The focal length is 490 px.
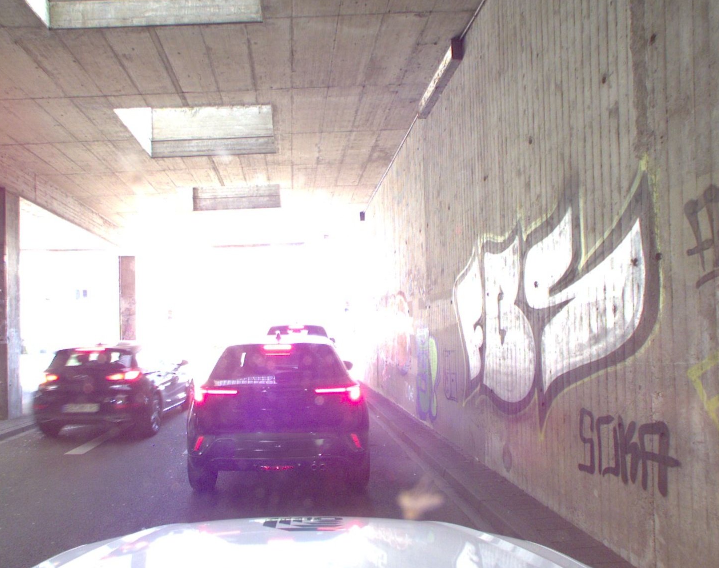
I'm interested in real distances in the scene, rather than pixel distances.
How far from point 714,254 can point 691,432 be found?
89 centimetres

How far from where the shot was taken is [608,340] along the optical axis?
3399 mm

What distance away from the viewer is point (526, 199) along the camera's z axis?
4.56m

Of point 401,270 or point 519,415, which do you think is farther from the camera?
point 401,270

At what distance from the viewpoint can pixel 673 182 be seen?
2.91 meters

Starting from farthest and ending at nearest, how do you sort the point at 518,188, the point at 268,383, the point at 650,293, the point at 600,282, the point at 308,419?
1. the point at 518,188
2. the point at 308,419
3. the point at 268,383
4. the point at 600,282
5. the point at 650,293

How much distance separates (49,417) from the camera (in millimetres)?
5967

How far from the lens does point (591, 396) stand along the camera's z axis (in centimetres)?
352

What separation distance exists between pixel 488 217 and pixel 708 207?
269 cm

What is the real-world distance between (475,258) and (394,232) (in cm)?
443

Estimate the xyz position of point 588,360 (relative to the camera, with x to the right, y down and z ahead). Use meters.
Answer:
(1.56, 0.55, 3.60)

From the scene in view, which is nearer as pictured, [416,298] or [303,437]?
[303,437]

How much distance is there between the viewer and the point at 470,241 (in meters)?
5.88

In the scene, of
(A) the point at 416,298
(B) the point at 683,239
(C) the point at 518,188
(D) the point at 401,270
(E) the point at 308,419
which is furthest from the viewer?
(D) the point at 401,270

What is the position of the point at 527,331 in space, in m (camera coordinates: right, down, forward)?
(1.45, 0.44, 4.51)

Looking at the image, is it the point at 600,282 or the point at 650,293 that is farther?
the point at 600,282

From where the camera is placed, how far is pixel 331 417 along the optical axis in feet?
14.7

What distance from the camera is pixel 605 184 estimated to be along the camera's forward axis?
349 cm

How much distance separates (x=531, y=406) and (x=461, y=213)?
8.36 feet

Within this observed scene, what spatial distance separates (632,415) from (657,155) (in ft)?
4.91

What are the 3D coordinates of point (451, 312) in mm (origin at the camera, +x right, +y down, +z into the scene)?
(1140, 393, 6536)

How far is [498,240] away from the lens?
506 centimetres

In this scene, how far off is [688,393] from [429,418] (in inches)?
197
